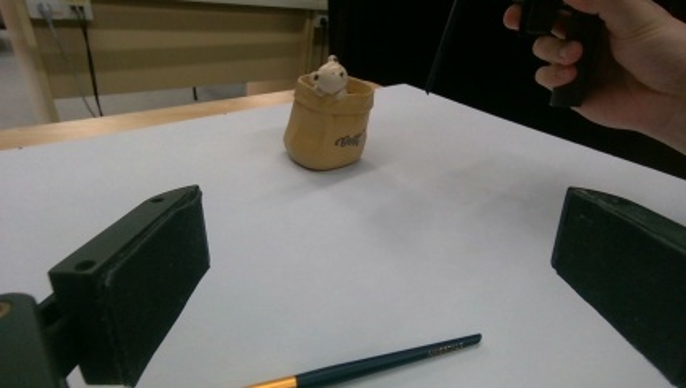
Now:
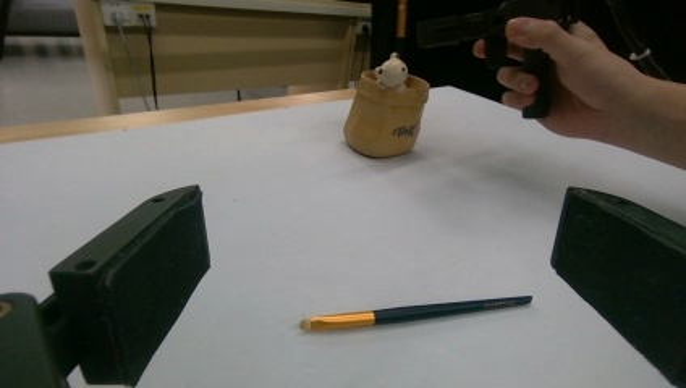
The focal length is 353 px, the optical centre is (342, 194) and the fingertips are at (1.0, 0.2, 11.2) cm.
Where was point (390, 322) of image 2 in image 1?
[315, 387]
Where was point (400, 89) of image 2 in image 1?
[340, 96]
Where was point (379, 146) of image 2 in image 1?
[321, 158]
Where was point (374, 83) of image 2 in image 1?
[311, 89]
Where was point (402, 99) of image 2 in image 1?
[343, 106]
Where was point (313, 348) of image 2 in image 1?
out of view
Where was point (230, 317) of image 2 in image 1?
out of view
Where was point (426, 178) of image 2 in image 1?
[371, 193]
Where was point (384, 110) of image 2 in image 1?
[324, 119]
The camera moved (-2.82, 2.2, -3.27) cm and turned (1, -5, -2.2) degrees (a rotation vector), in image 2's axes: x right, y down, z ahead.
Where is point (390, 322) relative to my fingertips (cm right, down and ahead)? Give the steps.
In image 1: (315, 387)
Lens distortion: small
With the camera's turn undone = (315, 387) rotated by (-1, 5, 2.2) degrees = (338, 394)
Disparity in y = 394 - 322 = 72 px
Pixels from centre = 394 - 194 = 200 px
Depth = (focal length * move down - pixels from centre * move ahead) / disparity = (353 * 2.2 - 200 * (-3.27)) / 72 = (776.6 - (-654)) / 72 = 1430.6 / 72 = 19.9 cm
Right of the camera = (x - centre x) * depth / focal length = (390 - 342) * 19.9 / 353 = 2.7 cm
Down from the camera = (y - centre y) * depth / focal length = (322 - 194) * 19.9 / 353 = 7.2 cm
From the fingertips = (right, down, depth) - fingertips = (2.7, 7.2, 19.9) - (1.0, 0.2, 11.2) = (1.7, 7.0, 8.7) cm
Between the fingers? no
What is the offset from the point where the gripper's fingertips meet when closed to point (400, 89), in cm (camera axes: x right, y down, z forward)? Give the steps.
In image 1: (340, 96)
Lens distortion: small
With the camera's turn undone = (340, 96) rotated by (-1, 5, 2.2) degrees = (374, 103)
Disparity in x = 374 - 400 = -26 px
Pixels from centre = 374 - 342 = 32 px
Depth = (focal length * move right - pixels from centre * move ahead) / disparity = (353 * (-2.82) - 32 * (-3.27)) / (-26) = (-995.46 - (-104.64)) / (-26) = -890.82 / (-26) = 34.3 cm
Right of the camera = (x - centre x) * depth / focal length = (400 - 342) * 34.3 / 353 = 5.6 cm
Down from the camera = (y - centre y) * depth / focal length = (89 - 194) * 34.3 / 353 = -10.2 cm
From the fingertips = (right, down, depth) - fingertips = (5.6, -10.2, 34.3) - (1.0, 0.2, 11.2) = (4.6, -10.4, 23.1) cm
Between the fingers? no
